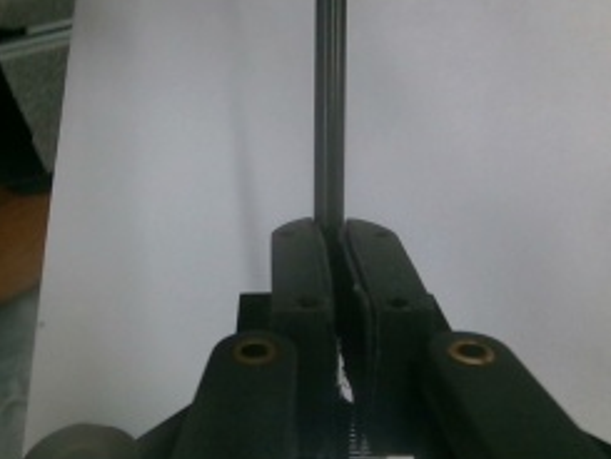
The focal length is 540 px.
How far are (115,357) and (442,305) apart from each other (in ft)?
0.420

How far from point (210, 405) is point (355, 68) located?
23.5 cm

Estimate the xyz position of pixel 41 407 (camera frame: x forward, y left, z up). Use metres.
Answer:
(0.202, 0.102, -0.068)

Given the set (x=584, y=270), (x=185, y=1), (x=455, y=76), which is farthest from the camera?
(x=185, y=1)

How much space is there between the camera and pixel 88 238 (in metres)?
0.237

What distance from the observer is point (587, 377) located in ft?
0.624

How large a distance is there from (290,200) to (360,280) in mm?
153

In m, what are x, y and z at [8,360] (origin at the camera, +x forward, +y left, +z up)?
(0.301, 0.170, -0.075)

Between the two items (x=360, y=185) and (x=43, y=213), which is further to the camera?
(x=43, y=213)

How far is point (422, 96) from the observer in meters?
0.258

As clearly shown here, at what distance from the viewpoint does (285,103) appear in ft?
0.866

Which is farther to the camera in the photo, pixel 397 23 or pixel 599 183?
pixel 397 23

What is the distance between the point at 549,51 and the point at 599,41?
24 mm

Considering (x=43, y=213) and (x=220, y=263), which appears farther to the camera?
(x=43, y=213)

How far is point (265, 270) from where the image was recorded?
0.726 ft

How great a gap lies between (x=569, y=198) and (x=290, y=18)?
0.168m

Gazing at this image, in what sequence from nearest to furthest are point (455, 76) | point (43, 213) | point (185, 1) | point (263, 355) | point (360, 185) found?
point (263, 355) → point (360, 185) → point (455, 76) → point (185, 1) → point (43, 213)

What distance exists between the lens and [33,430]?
0.652ft

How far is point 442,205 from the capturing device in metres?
0.228

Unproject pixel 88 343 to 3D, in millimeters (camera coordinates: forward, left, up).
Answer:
(214, 87, -46)

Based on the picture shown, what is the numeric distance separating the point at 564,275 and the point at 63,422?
19.7 cm

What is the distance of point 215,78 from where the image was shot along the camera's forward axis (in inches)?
10.88

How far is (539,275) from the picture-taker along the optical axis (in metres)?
0.209
